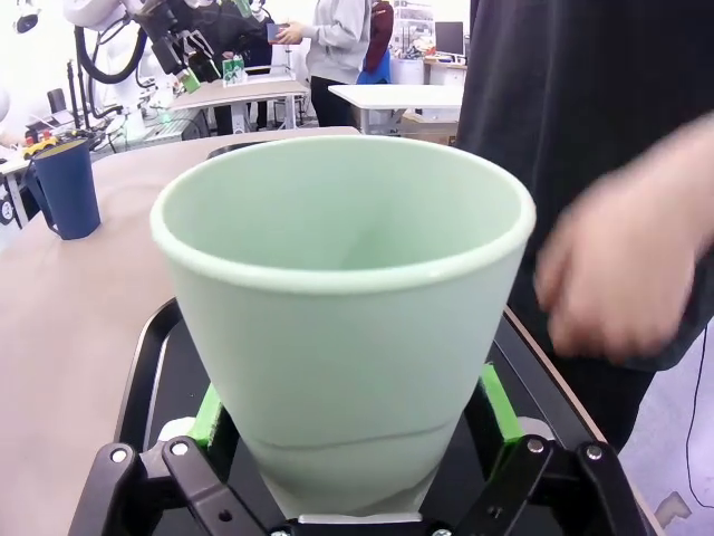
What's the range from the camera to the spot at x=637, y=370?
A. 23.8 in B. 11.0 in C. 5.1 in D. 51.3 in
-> B.
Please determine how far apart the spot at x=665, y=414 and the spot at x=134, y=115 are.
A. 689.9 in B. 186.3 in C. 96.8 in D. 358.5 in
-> C.
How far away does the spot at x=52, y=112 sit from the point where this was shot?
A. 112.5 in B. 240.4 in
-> A.
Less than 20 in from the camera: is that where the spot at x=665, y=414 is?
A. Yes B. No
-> B.
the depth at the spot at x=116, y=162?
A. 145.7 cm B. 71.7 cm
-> B.
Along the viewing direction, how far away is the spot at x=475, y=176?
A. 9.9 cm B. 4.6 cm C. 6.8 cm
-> A.
